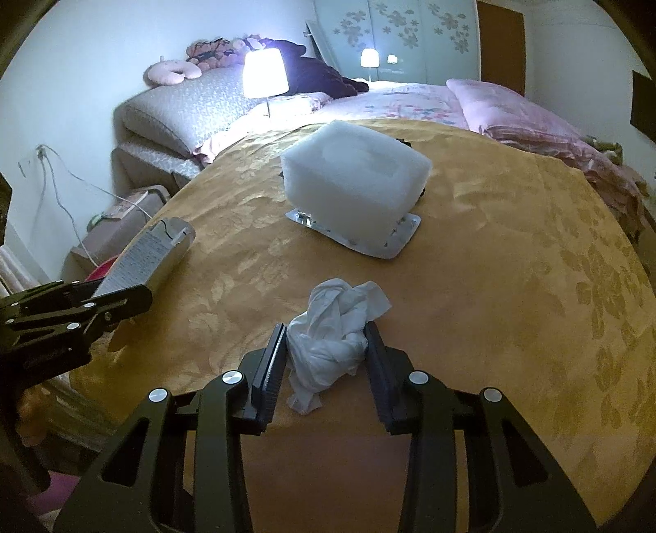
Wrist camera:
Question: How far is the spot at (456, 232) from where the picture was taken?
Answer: 168 millimetres

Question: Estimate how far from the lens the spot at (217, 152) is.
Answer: 870 millimetres

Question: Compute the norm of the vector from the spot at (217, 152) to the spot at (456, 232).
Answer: 984 millimetres

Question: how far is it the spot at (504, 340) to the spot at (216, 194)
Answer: 288 millimetres

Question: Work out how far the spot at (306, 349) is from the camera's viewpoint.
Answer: 107 millimetres

